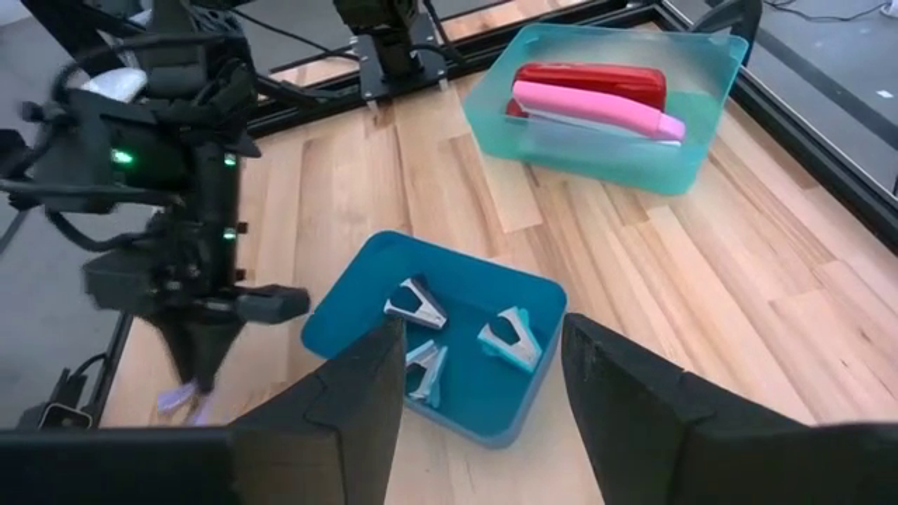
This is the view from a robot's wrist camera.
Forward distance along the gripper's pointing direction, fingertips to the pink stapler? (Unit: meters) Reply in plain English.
Looks like 0.375 meters.

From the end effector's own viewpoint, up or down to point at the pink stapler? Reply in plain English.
Direction: up.

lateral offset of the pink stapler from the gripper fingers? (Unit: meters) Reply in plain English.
0.134 meters to the right or so.

